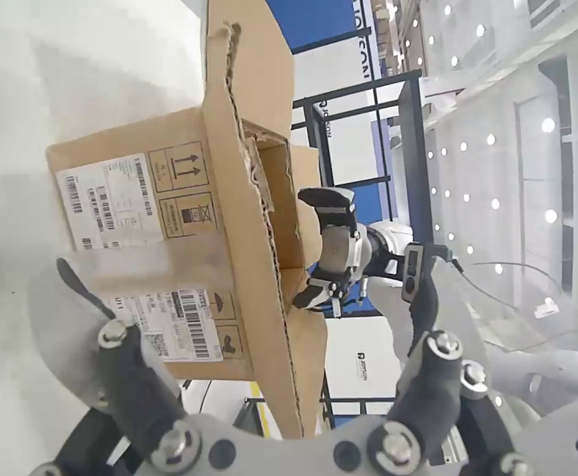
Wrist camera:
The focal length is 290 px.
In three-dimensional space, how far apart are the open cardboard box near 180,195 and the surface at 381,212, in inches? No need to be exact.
120in.
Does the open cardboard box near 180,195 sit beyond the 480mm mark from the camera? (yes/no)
No.
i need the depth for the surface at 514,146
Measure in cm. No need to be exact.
441cm.
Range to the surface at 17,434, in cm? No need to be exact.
20cm.
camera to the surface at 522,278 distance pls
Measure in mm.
4665mm.
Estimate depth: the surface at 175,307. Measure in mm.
257mm.
